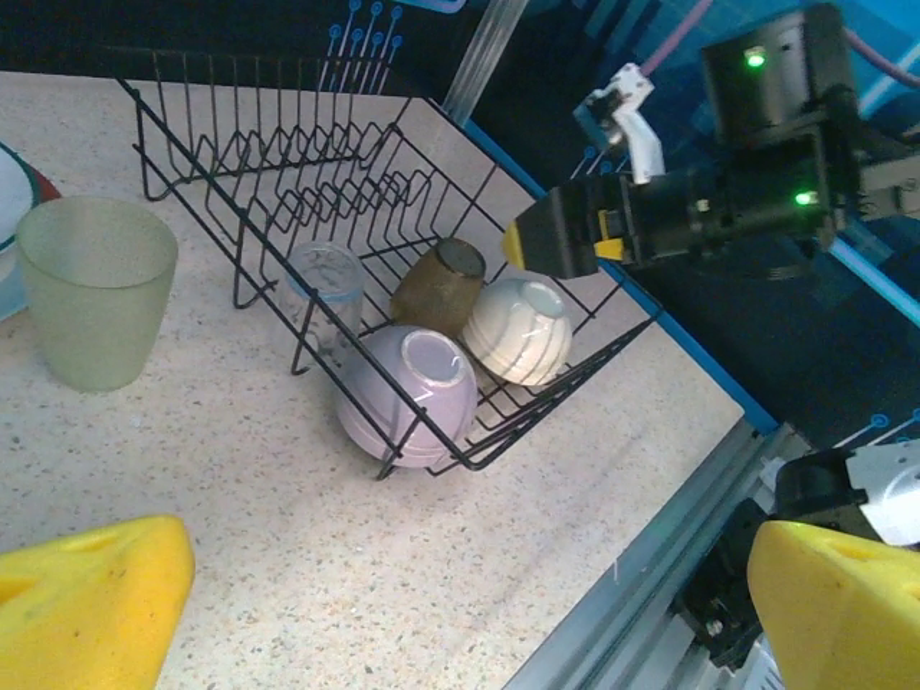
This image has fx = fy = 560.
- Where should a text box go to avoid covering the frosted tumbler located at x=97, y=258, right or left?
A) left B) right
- B) right
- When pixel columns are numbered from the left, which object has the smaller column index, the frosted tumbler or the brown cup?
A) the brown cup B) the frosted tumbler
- B) the frosted tumbler
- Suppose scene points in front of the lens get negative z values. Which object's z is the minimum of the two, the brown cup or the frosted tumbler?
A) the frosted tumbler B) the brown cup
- B) the brown cup
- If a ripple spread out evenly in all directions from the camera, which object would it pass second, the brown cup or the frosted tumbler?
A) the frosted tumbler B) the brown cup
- B) the brown cup
